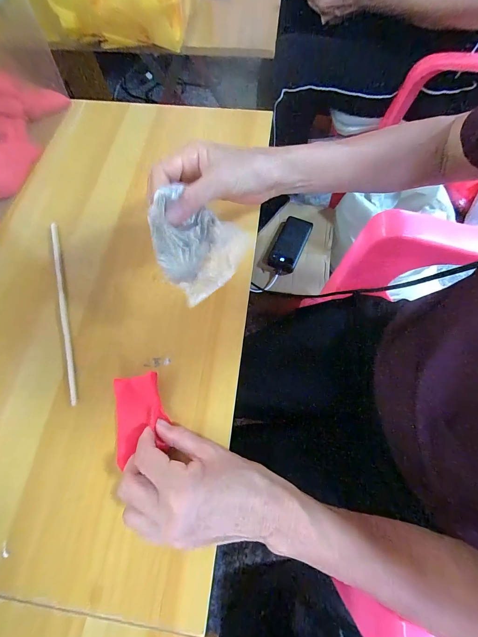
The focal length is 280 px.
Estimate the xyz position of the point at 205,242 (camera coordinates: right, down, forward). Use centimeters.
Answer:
(-3.1, -7.1, 25.5)

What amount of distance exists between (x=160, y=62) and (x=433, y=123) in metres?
0.583

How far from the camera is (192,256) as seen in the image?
259mm

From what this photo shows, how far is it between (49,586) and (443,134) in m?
0.560

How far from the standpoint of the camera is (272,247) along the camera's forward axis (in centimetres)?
73.7

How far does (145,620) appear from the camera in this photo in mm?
236

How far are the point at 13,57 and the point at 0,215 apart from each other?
49.1 cm

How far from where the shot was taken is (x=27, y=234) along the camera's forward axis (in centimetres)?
37.1

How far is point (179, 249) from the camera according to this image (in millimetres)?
257

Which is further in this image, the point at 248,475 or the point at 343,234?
the point at 343,234

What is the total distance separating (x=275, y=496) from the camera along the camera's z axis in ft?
0.731

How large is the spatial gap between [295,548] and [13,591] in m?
0.239

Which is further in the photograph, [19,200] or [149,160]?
[149,160]

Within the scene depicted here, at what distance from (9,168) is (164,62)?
1.409 feet

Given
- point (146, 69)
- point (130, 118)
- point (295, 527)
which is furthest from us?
point (146, 69)

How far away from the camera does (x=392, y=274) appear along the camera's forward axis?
18.69 inches

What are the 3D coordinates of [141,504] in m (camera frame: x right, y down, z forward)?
(-0.073, 0.138, 0.215)

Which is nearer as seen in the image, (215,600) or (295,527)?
(295,527)

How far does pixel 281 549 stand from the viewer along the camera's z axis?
0.721ft

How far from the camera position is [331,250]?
30.94 inches

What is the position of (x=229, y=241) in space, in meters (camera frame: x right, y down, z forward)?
(-0.009, -0.068, 0.246)

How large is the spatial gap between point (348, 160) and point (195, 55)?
49.7cm

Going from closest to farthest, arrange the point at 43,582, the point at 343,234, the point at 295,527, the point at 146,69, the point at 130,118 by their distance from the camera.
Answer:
the point at 295,527, the point at 43,582, the point at 130,118, the point at 146,69, the point at 343,234
